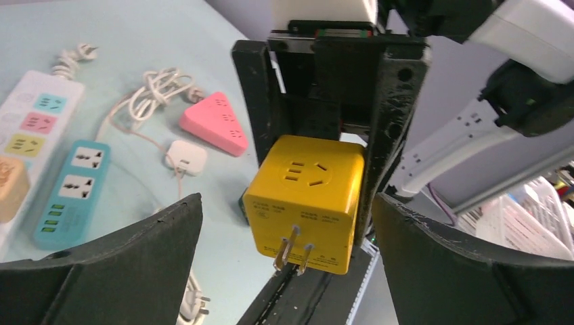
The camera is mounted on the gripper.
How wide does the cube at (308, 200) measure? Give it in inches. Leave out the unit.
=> 2
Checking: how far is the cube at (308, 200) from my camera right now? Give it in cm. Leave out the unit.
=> 15
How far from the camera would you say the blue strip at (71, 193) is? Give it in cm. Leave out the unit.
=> 38
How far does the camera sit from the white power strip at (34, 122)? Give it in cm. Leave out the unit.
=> 41
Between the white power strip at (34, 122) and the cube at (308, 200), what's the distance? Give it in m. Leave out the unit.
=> 0.47
